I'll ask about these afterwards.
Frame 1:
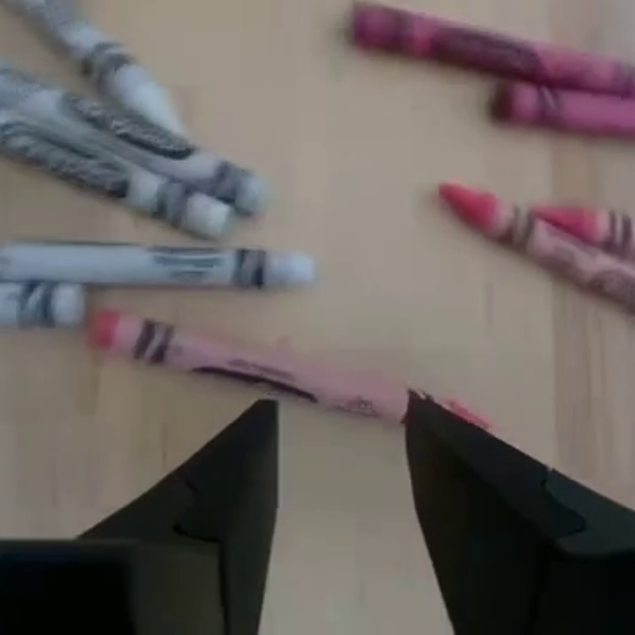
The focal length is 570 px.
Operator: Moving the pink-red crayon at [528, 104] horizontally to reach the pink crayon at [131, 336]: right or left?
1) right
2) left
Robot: 2)
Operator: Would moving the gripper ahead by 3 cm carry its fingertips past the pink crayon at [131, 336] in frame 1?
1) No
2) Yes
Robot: 2)
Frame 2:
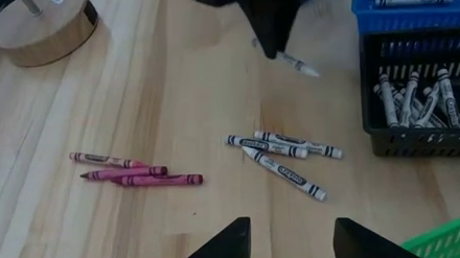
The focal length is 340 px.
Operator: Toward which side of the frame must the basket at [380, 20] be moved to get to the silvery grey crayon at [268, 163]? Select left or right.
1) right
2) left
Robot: 2)
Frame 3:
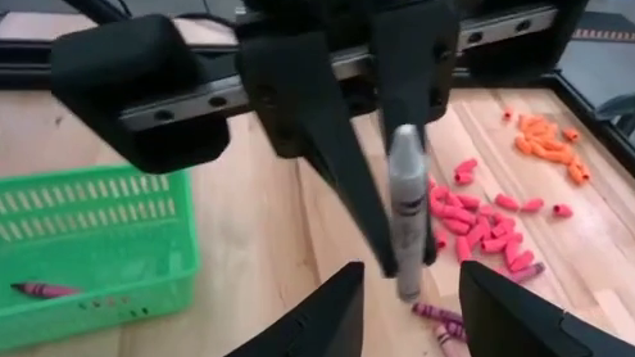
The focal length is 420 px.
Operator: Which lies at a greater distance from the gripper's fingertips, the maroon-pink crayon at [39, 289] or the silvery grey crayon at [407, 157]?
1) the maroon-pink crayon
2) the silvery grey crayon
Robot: 1)
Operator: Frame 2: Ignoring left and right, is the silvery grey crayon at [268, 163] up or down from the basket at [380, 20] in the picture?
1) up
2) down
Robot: 2)
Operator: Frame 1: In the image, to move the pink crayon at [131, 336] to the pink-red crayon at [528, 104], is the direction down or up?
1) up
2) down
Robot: 1)
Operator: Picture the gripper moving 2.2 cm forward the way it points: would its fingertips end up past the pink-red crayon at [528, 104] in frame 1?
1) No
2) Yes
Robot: 1)
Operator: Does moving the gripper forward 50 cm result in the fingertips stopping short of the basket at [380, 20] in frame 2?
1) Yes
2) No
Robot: 2)
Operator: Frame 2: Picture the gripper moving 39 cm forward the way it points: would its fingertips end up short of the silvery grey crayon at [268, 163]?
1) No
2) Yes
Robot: 1)
